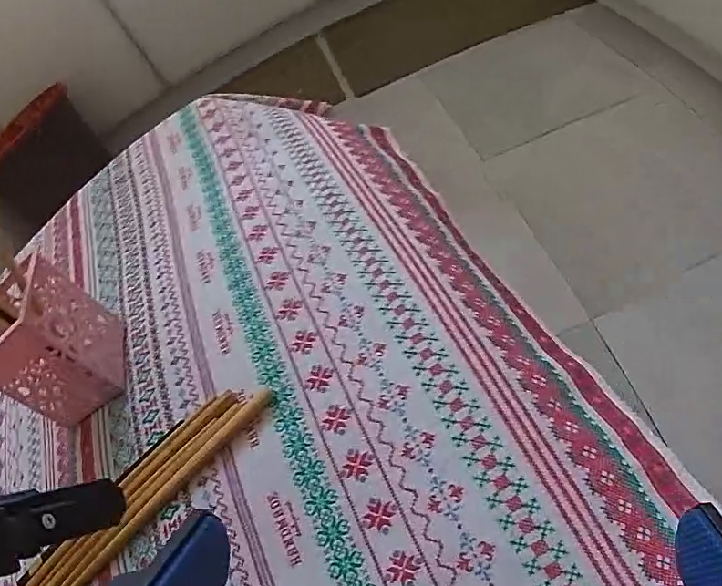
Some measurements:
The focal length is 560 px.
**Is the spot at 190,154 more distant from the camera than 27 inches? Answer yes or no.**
no

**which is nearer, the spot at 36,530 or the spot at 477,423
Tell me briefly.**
Looks like the spot at 36,530.

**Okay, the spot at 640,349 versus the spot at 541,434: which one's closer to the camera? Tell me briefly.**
It looks like the spot at 541,434 is nearer.

